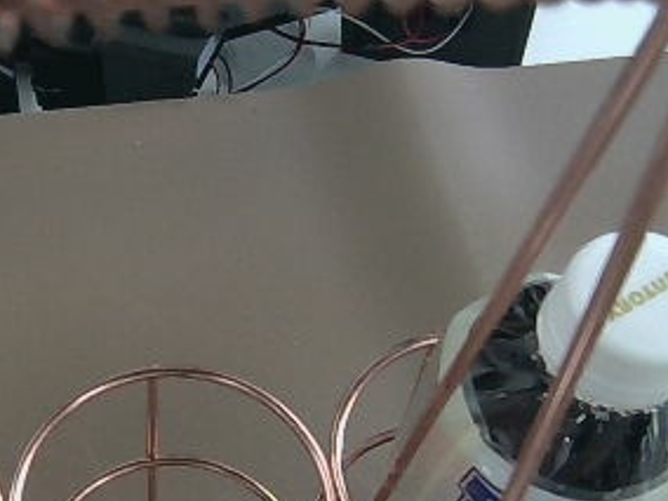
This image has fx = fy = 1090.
**Question:** Compute the depth of the point at (19, 177) in camera coordinates. I need it in centimeters. Digits only.
**Answer:** 49.1

**Question:** Compute the depth of the point at (433, 130) in camera coordinates. I need it in centimeters. Digits only.
**Answer:** 54.0

**Question:** Compute the depth of the point at (22, 219) in camera coordinates. I need it in centimeters. Digits only.
**Answer:** 47.6

**Question:** Compute the depth of the point at (537, 116) in camera coordinates. I need it in centimeters. Digits only.
**Answer:** 55.4

**Question:** Compute the depth of the point at (306, 226) in camera coordinates. I need it in centimeters. Digits only.
**Answer:** 49.3

**Question:** Compute the depth of the point at (38, 135) in camera coordinates. I need it in centimeters. Digits only.
**Answer:** 50.7

